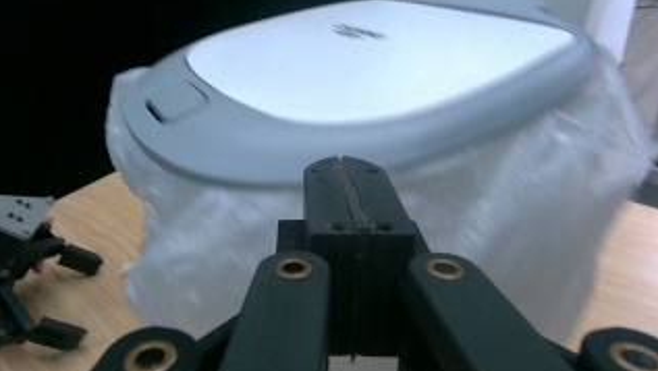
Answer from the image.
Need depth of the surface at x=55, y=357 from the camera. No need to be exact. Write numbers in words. thirty-eight centimetres
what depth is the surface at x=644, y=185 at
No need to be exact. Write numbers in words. one hundred fifty-two centimetres
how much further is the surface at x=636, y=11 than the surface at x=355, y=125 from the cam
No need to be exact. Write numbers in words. two hundred ninety-two centimetres
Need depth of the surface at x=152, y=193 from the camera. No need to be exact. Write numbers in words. sixteen centimetres
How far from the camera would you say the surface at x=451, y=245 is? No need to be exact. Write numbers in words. fourteen centimetres
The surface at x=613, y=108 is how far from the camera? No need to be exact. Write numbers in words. eighteen centimetres
